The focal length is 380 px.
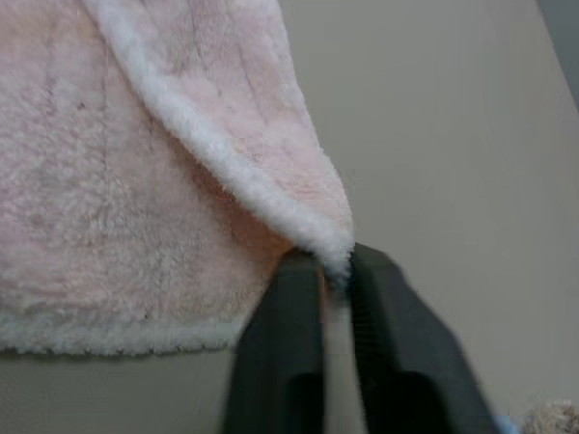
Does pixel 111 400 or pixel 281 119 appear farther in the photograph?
pixel 281 119

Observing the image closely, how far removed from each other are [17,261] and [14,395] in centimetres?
2.9

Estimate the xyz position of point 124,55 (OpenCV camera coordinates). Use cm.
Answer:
(-4.0, -3.9, 9.1)

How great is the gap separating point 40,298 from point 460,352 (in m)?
0.079

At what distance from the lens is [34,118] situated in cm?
8.0

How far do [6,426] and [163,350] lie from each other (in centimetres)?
3.2

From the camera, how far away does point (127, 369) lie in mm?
88

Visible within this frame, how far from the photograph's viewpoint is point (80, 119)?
0.279 ft

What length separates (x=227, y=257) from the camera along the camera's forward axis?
9.7 cm

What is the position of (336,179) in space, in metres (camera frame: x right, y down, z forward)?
(0.014, -0.011, 0.116)

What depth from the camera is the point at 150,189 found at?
0.295 ft

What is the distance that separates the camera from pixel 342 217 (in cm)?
9.9

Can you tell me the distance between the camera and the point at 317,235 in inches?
3.37

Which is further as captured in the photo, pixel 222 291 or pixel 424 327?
pixel 222 291

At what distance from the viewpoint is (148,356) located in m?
0.089

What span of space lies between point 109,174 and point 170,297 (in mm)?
32

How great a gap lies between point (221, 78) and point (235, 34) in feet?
0.058

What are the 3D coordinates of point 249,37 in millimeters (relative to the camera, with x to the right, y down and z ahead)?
(-13, -57, 120)

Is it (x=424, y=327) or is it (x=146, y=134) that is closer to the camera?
(x=424, y=327)

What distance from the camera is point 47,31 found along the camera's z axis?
0.086 m
